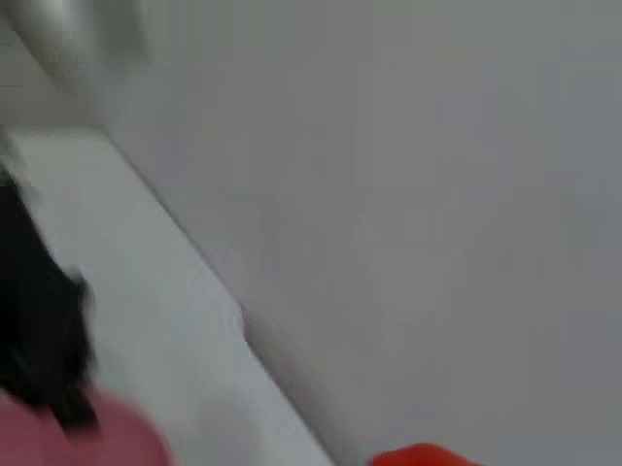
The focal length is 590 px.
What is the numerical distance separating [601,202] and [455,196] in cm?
9.8

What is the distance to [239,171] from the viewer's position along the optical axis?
0.61m

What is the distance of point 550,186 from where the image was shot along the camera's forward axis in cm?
35.6

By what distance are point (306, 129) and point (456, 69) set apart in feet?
0.55

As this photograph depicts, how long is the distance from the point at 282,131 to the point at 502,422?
310 mm

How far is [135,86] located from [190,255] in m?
0.22

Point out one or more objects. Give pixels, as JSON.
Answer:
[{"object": "orange", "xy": [423, 454]}]

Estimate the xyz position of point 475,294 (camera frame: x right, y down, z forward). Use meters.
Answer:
(0.113, 0.043, 0.421)

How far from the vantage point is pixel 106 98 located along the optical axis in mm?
784

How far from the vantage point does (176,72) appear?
65.1 cm

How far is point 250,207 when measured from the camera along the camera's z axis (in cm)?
61.0

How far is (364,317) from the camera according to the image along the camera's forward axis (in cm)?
51.6

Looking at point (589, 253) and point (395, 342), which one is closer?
point (589, 253)

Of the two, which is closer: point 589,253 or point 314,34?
point 589,253

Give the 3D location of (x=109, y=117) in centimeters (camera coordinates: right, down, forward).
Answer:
(-27.8, -15.6, 79.2)

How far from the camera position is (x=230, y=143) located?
0.61 m

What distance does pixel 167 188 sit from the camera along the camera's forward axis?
725 mm

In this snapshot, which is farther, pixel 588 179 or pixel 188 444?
pixel 188 444
